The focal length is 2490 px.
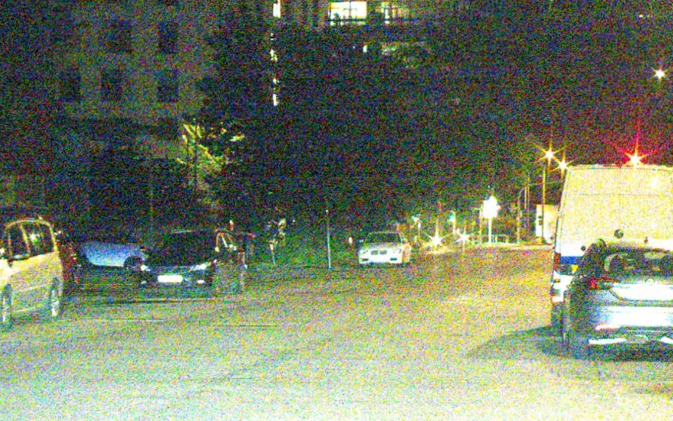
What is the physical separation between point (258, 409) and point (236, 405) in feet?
1.42

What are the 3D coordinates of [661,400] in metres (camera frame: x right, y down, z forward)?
(3.07, 1.78, 23.60)

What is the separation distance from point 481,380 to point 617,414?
4816mm

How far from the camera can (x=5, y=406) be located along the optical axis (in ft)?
70.4

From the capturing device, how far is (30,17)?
143 feet

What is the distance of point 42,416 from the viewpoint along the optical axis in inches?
808

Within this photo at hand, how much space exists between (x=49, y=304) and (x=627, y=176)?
925 centimetres

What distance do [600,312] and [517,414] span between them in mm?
9550

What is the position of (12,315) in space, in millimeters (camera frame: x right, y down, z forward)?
(-4824, 1546, 36999)

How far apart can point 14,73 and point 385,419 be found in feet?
72.7

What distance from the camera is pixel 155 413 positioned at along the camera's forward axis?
2078 centimetres

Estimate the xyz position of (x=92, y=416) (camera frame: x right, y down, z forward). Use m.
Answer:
(-2.02, 1.69, 20.52)

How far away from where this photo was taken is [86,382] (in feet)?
80.9

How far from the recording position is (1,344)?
105 feet

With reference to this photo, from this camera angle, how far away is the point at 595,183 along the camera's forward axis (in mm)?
36349

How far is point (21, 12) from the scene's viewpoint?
136ft

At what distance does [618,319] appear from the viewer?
30.1 metres
